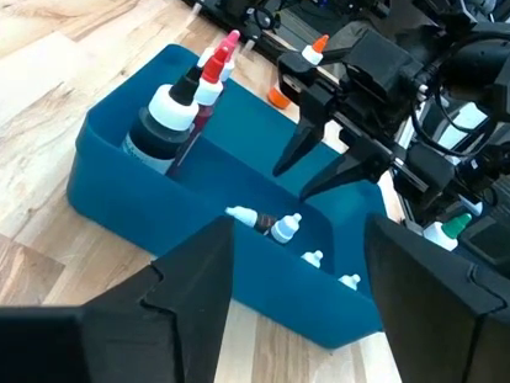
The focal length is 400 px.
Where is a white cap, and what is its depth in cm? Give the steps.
Pixel: (174, 116)
Opposite edges: (154, 96), (191, 123)
Size in pixels = sqrt((191 - 154)^2 + (123 - 96)^2) = 46 px
True size ≈ 2.6 cm
Depth = focal length * true size / size in pixels = 400 * 2.6 / 46 = 22.6 cm
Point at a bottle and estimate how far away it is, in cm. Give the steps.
Pixel: (158, 136)
Opposite edges: (150, 102), (189, 126)
Size in pixels = sqrt((189 - 150)^2 + (126 - 102)^2) = 46 px
True size ≈ 2.7 cm
Depth = focal length * true size / size in pixels = 400 * 2.7 / 46 = 23.5 cm
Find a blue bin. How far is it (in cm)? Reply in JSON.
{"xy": [155, 208], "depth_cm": 24.8}
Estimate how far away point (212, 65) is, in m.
0.273
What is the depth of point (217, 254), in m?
0.083
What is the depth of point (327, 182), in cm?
34.0
